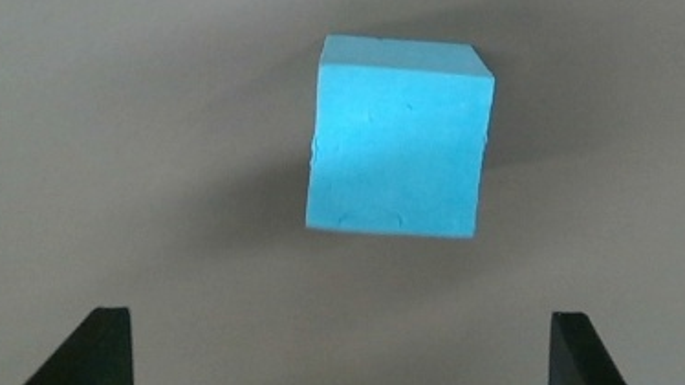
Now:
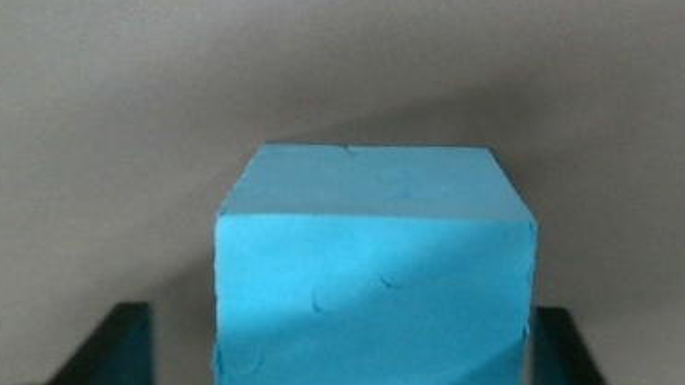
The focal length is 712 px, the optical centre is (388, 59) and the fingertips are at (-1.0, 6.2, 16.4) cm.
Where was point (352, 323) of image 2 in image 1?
[389, 129]
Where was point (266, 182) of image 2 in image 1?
[340, 51]
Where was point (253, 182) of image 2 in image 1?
[332, 51]
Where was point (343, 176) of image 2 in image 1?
[385, 51]
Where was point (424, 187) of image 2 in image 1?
[431, 59]
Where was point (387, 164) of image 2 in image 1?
[409, 47]
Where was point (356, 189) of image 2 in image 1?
[392, 59]
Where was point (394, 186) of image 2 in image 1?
[414, 57]
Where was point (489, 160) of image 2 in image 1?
[470, 49]
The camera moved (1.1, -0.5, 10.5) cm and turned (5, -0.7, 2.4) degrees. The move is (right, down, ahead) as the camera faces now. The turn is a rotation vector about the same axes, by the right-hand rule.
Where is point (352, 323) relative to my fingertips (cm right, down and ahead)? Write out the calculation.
Match in image 1: (389, 129)
Lens distortion: small
Without the rotation = (389, 129) rotated by (-5, 0.7, -2.4) degrees = (402, 192)
Disparity in y = 192 − 323 = -131 px
Pixels from centre = 192 − 59 = 133 px
Depth = (focal length × move down − pixels from centre × move ahead) / disparity = (712 × (-0.5) − 133 × 10.5) / (-131) = (-356 − 1396.5) / (-131) = -1752.5 / (-131) = 13.4 cm
Right of the camera = (x − centre x) × depth / focal length = (352 − 388) × 13.4 / 712 = -0.7 cm
Down from the camera = (y − centre y) × depth / focal length = (323 − 59) × 13.4 / 712 = 5.0 cm
From the fingertips = (right, down, depth) − fingertips = (-0.7, 5.0, 13.4) − (-1.0, 6.2, 16.4) = (0.3, -1.2, -3.0) cm
Would the fingertips close on that exact spot? maybe
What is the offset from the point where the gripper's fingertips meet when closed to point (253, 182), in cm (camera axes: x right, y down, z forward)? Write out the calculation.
Match in image 1: (332, 51)
Lens distortion: small
Without the rotation = (332, 51) rotated by (-5, 0.7, -2.4) degrees = (342, 115)
Disparity in x = 342 − 253 = 89 px
Pixels from centre = 342 − 388 = -46 px
Depth = (focal length × move right − pixels from centre × move ahead) / disparity = (712 × 1.1 − (-46) × 10.5) / 89 = (783.2 − (-483)) / 89 = 1266.2 / 89 = 14.2 cm
Right of the camera = (x − centre x) × depth / focal length = (253 − 388) × 14.2 / 712 = -2.7 cm
Down from the camera = (y − centre y) × depth / focal length = (182 − 59) × 14.2 / 712 = 2.5 cm
From the fingertips = (right, down, depth) − fingertips = (-2.7, 2.5, 14.2) − (-1.0, 6.2, 16.4) = (-1.7, -3.7, -2.2) cm
Would the fingertips close on that exact spot? no
